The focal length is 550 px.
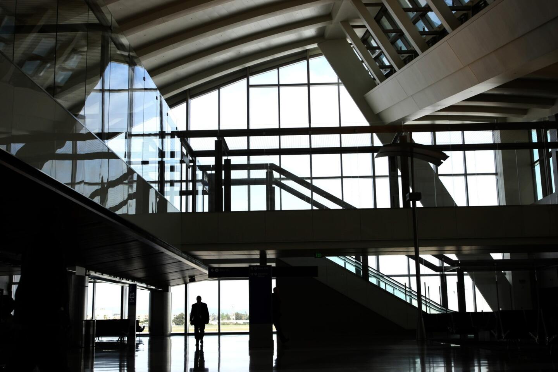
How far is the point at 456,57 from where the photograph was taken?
22.8 m

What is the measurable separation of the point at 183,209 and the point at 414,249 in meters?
8.29

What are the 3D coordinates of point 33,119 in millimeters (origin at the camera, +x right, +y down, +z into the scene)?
(-3052, -832, 6883)

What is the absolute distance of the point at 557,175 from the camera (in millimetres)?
20562

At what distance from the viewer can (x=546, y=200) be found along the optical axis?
66.7 feet

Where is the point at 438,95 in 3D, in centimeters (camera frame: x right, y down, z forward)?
(761, -434, 2638)

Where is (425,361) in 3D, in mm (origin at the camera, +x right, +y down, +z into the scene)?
(2511, 3008, 9461)

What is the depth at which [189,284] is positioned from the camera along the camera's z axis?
3497cm

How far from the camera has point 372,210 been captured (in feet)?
66.9

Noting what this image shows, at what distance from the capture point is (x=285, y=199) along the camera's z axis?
2078 centimetres

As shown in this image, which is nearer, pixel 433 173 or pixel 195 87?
pixel 433 173

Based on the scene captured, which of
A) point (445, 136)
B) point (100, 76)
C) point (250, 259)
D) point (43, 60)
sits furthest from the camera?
point (250, 259)

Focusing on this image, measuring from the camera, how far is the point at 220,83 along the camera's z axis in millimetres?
37281

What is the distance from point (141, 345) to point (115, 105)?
35.5 feet

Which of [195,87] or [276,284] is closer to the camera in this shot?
[276,284]

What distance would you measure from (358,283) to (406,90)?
417 inches

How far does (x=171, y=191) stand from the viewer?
1786cm

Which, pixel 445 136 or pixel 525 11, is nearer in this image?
pixel 525 11

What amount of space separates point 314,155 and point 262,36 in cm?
1356

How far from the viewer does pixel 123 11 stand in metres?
24.5

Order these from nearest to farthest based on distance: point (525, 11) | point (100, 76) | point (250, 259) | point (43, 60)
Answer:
point (43, 60) < point (100, 76) < point (525, 11) < point (250, 259)

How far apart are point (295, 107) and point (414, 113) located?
9.26 metres

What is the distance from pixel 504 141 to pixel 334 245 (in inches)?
305
